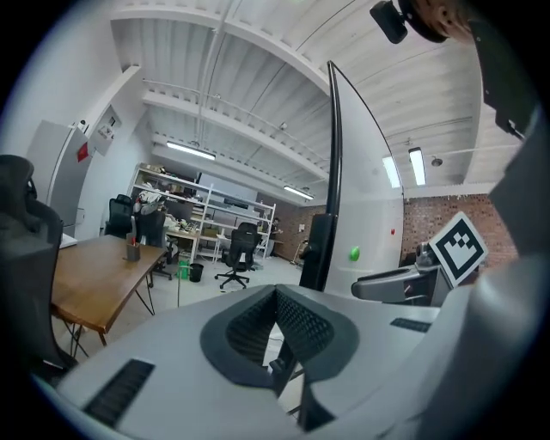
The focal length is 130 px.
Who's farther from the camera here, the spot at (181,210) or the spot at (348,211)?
spot at (181,210)
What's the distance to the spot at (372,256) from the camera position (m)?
0.34
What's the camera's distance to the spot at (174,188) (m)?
3.24
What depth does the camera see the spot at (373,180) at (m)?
0.34
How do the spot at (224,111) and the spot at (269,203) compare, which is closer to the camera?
spot at (224,111)
